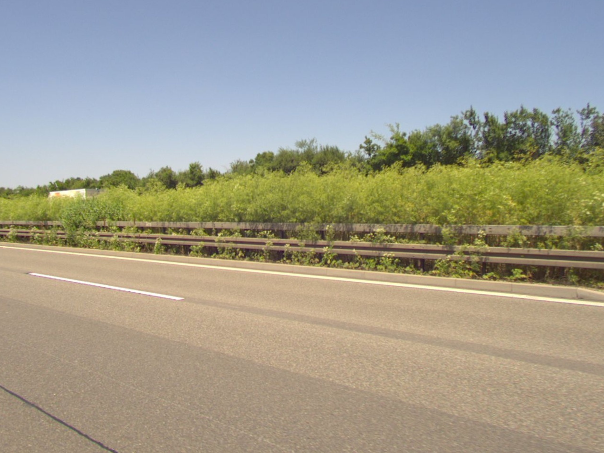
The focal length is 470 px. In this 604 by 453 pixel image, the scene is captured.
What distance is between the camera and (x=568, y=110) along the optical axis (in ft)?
107

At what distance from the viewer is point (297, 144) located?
4443 cm

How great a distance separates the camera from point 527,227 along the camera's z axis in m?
9.53

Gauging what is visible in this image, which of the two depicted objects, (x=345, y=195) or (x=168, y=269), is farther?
(x=168, y=269)

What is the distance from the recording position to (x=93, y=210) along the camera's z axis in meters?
18.8

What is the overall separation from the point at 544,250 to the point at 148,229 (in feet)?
42.5

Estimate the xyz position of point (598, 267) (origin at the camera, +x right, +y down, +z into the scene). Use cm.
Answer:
(504, 66, 873)

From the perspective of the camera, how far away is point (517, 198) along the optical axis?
32.8 feet

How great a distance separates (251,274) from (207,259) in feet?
10.0

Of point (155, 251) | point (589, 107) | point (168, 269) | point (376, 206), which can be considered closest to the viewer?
point (376, 206)

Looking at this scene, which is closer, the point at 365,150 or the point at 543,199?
the point at 543,199

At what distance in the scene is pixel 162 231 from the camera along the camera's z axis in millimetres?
16806

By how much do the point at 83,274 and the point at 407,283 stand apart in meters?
7.81

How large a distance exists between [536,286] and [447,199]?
93.9 inches

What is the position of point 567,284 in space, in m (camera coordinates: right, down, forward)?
(4.73, 1.00, 9.10)

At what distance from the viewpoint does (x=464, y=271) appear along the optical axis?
10917 millimetres

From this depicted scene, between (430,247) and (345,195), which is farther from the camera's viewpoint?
(345,195)

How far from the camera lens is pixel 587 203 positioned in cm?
923

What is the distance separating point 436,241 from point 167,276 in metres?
6.37

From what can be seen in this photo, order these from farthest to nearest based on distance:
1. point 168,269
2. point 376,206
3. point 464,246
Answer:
point 168,269, point 376,206, point 464,246

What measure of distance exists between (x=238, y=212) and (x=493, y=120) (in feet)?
87.1

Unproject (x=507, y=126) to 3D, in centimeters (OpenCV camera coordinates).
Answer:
(1403, -675, 3402)

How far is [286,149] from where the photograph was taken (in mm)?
46097
